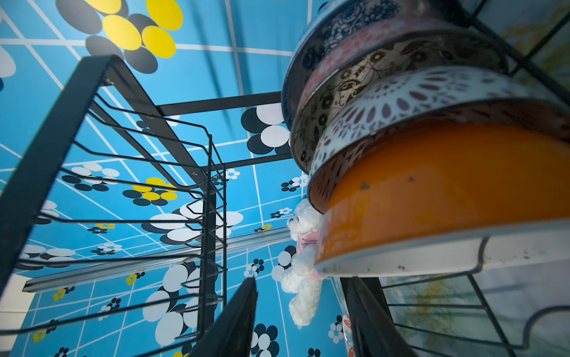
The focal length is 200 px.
Along its own axes, the gripper should go toward the dark blue patterned bowl seen at (345, 15) by 0.9 in to the right and 4.3 in up.
